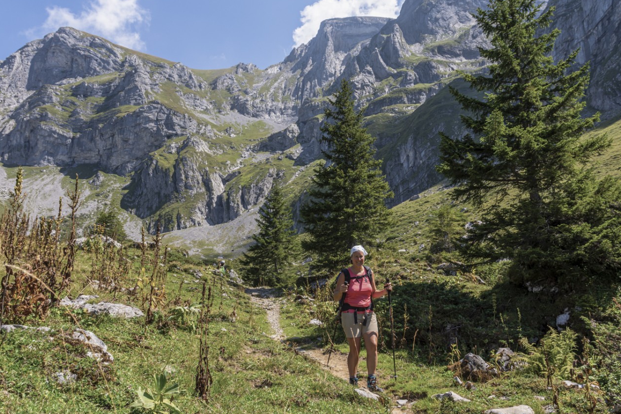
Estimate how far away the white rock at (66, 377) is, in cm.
438.7
